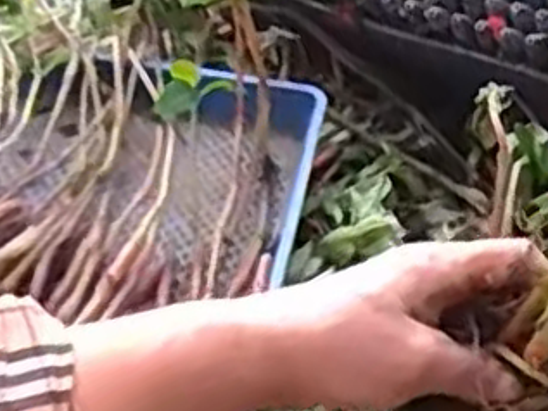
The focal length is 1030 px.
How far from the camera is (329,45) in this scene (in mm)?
1099

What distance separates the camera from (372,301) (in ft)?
1.356

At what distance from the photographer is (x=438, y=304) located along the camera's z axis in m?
0.424

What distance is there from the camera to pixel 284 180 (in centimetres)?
97.9

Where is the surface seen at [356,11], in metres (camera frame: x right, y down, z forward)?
(0.080, -0.189, 0.998)

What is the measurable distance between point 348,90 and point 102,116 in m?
0.300

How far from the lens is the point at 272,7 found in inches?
41.41

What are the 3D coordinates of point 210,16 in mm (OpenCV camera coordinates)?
(-67, -204, 1131)

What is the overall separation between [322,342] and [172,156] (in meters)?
0.559

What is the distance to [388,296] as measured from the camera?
0.414 m

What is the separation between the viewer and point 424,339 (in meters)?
0.410

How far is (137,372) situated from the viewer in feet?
1.330

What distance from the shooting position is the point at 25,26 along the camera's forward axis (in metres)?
1.062

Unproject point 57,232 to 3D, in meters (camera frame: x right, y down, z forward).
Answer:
(-0.173, 0.020, 0.903)

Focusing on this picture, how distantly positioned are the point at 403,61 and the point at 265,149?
0.608 feet
